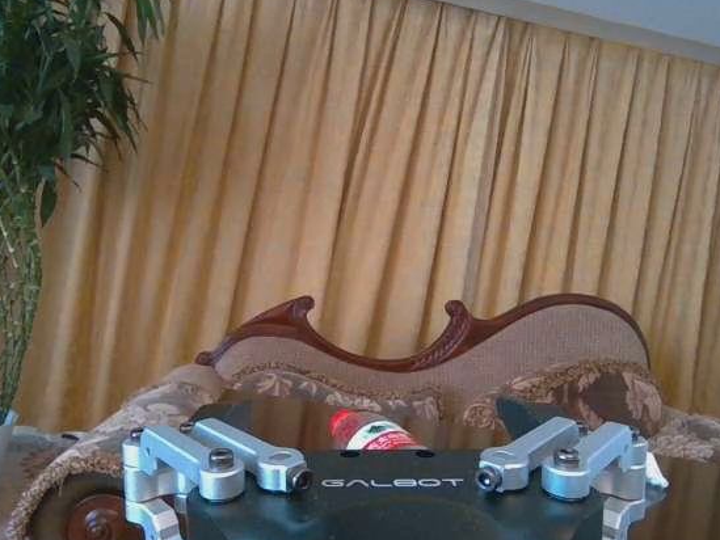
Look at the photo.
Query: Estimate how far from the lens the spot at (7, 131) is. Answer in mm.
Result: 1557
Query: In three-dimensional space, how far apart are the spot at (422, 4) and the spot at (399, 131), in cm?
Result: 61.2
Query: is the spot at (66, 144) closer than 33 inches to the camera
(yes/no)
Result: No
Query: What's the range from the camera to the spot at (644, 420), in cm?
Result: 167.7
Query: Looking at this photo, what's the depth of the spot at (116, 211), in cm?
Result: 228.8
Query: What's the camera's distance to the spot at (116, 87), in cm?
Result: 171.2
